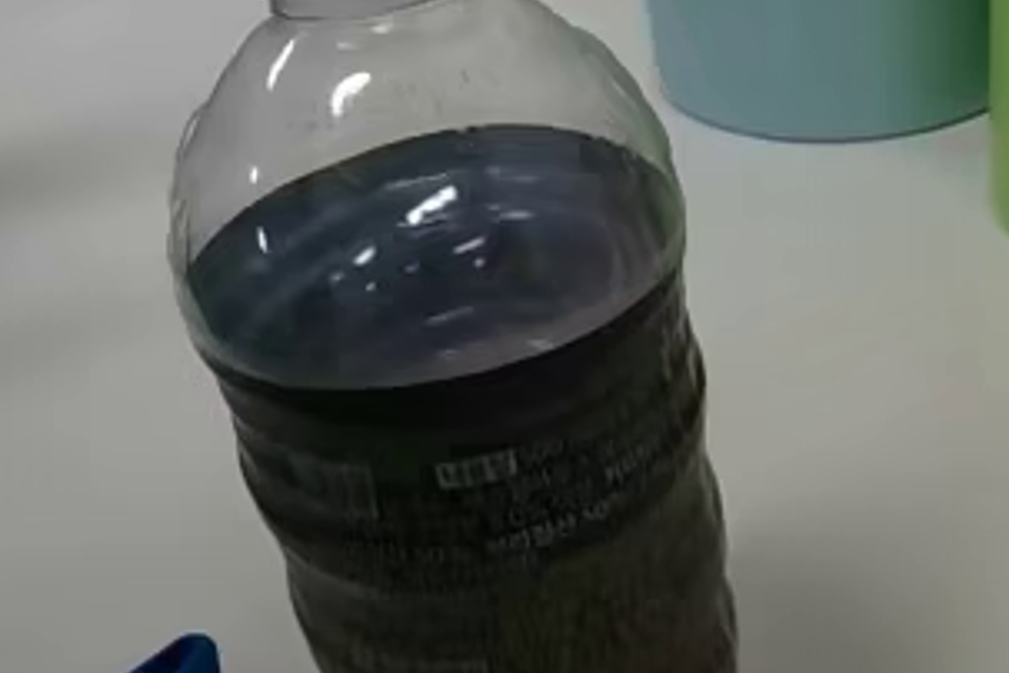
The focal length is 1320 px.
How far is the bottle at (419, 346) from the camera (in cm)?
16.9
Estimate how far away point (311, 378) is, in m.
0.156
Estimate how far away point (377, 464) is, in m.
0.161
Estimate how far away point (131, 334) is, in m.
0.403
